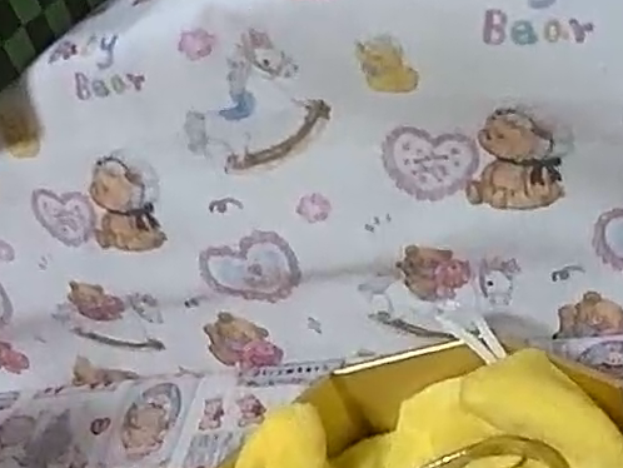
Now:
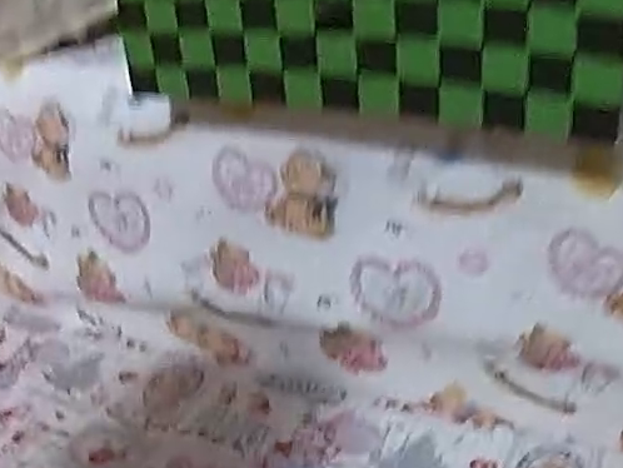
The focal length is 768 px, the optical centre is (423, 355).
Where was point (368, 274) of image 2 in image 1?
out of view
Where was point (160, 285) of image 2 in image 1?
out of view
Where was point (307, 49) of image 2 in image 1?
out of view
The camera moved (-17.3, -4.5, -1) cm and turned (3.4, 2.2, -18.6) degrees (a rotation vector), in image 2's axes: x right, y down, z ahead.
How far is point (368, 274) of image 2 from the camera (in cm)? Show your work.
In image 1: out of view, so can't triangulate
Estimated depth ≈ 29.3 cm
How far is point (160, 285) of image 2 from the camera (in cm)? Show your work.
In image 1: out of view, so can't triangulate
Estimated depth ≈ 33.2 cm
